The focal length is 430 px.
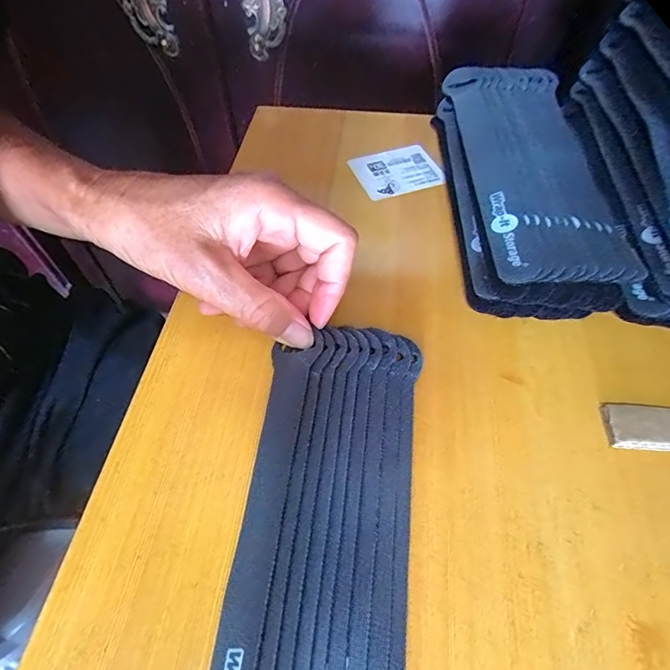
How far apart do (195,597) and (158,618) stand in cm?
1.4

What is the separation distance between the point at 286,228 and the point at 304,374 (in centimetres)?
6.8

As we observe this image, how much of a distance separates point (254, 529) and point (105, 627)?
0.060 meters

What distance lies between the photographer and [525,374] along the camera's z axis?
20.9 cm

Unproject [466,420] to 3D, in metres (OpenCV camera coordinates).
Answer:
(0.060, 0.039, 0.196)

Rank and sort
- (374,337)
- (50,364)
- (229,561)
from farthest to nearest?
(50,364) → (374,337) → (229,561)

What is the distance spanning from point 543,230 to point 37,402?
0.346 meters

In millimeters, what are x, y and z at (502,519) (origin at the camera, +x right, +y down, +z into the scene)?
(67, 74, 172)

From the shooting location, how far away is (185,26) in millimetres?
423

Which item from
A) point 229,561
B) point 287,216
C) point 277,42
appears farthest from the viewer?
point 277,42

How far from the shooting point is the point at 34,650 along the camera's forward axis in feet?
0.486

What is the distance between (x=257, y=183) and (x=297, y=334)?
7.2cm

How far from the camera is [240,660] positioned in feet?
0.461

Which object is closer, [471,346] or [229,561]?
[229,561]

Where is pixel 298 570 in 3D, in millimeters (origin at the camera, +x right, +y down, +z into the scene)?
(-13, 85, 154)

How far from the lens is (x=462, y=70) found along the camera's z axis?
0.325 m

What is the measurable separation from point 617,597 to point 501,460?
59 mm

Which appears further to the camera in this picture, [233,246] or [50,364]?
[50,364]

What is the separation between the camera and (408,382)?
0.203 m

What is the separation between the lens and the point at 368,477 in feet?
0.572

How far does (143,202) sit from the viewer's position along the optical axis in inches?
7.24

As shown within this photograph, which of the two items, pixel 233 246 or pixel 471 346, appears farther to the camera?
pixel 471 346

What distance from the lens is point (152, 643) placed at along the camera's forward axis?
149mm
